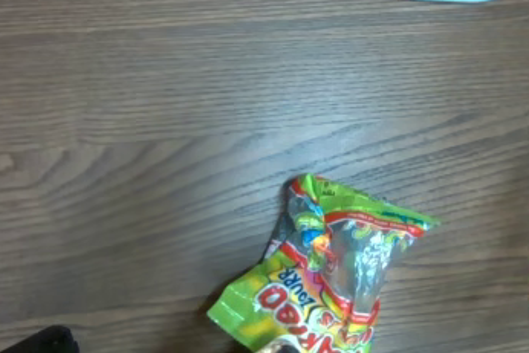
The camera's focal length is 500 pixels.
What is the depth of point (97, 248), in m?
0.378
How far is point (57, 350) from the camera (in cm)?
8.8
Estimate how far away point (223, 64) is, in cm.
40.2
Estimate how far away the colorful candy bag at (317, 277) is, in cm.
37.5
